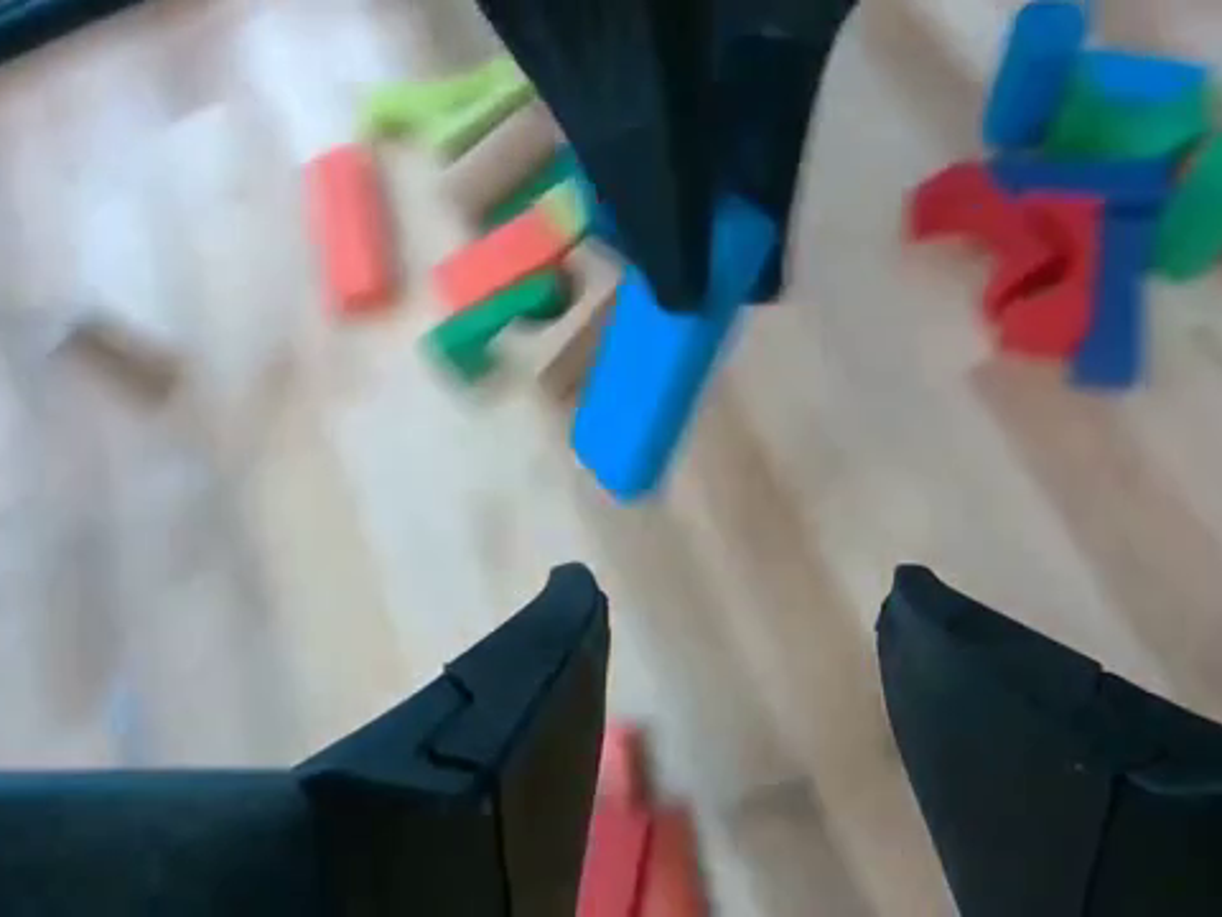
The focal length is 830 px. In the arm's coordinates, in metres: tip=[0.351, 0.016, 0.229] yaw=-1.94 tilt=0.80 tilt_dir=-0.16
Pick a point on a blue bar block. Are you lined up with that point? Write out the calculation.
Blue bar block: at (1129, 182)
Spot straight below the gripper: (823, 755)
Gap right in the picture ≈ 0.149 m
Gap up in the picture ≈ 0.226 m
Picture right, in the arm's axes = (cos(yaw), sin(yaw)) = (cos(-1.94), sin(-1.94)) = (-0.361, -0.933)
Picture up, in the arm's axes = (-sin(yaw), cos(yaw)) = (0.933, -0.361)
Move = gap right × picture right + gap up × picture up = 0.149 × (-0.361, -0.933) + 0.226 × (0.933, -0.361) = (0.157, -0.221) m
Target = tip + move = (0.351, 0.016) + (0.157, -0.221) = (0.508, -0.205) m
Distance to move = √(0.157² + (-0.221)²) = 0.271 m
Lined up (within 0.02 m)? 0.271 ≥ 0.02, so no
